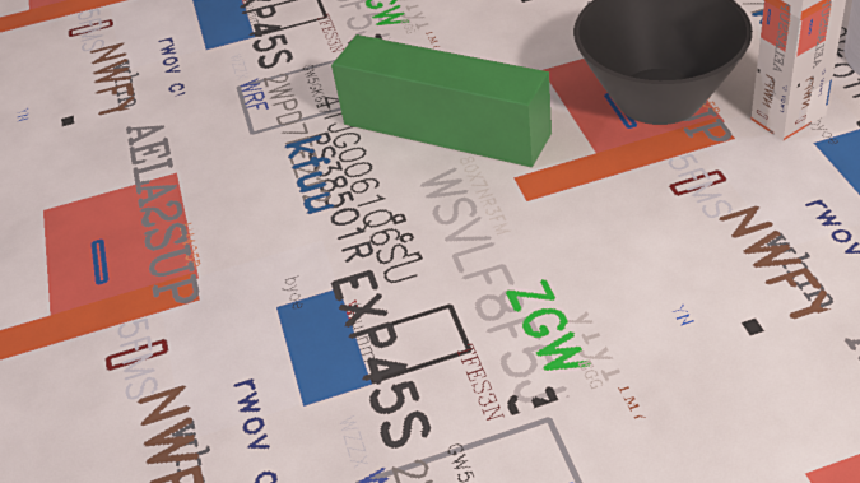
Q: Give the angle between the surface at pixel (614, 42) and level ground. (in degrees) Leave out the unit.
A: 63
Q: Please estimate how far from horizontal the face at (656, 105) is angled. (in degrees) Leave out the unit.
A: 63
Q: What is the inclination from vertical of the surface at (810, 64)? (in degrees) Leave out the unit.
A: 0
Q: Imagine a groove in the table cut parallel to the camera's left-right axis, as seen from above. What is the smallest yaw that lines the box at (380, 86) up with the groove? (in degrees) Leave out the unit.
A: 25
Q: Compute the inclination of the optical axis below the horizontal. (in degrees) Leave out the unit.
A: 46
